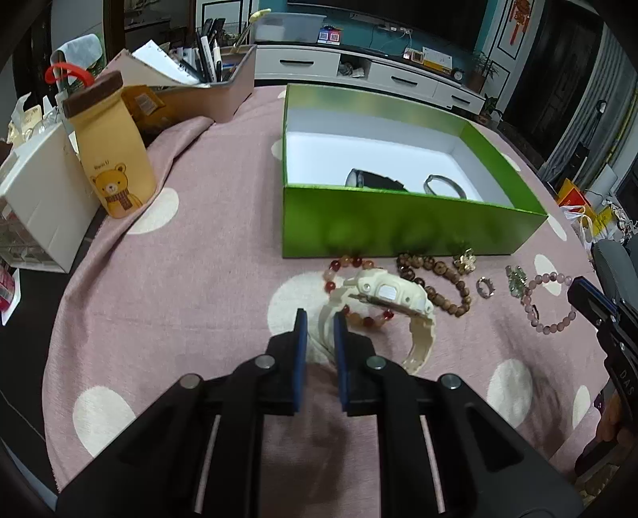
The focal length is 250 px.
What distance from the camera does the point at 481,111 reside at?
180.8 cm

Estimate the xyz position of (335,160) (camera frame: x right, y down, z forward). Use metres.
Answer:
(0.019, -0.109, 0.277)

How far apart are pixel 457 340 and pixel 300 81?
1904mm

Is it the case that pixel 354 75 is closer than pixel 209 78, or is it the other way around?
pixel 209 78

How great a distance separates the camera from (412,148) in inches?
13.04

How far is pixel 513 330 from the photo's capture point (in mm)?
180

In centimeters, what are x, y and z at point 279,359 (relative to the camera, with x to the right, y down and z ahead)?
(-1.5, 3.9, 8.4)

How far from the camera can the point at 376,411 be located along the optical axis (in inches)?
2.51

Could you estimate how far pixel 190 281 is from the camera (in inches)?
6.67

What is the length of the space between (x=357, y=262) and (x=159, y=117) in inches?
12.65

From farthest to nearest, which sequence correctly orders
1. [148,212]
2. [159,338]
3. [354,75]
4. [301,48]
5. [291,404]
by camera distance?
[354,75]
[301,48]
[148,212]
[159,338]
[291,404]

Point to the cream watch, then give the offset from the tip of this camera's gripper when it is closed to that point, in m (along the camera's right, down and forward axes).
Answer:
[389,293], offset (0.032, -0.016, -0.022)

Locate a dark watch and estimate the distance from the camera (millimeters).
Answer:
(373, 180), 239 millimeters

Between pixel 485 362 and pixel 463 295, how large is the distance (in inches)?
2.57

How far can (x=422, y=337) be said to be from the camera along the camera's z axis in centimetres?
13.1

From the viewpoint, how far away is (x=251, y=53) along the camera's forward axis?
0.309 m

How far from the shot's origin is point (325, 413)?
0.132 m

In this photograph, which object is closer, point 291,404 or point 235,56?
point 291,404

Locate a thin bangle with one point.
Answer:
[443,185]

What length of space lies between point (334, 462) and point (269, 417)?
5.2 cm
